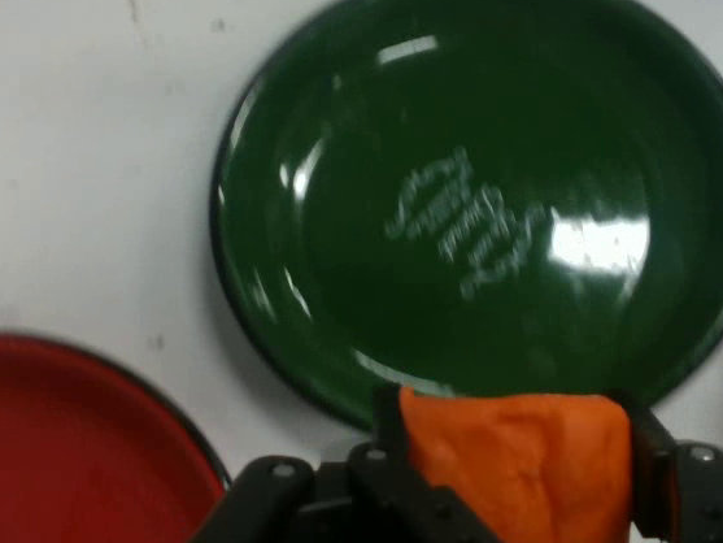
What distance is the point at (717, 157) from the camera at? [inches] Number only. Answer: 13.3
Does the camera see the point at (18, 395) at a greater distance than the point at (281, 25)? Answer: no
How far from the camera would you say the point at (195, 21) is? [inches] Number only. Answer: 15.4
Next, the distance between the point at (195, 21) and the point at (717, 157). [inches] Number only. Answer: 9.9
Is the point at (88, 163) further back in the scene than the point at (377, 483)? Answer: yes
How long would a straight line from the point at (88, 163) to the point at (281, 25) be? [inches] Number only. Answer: 4.5
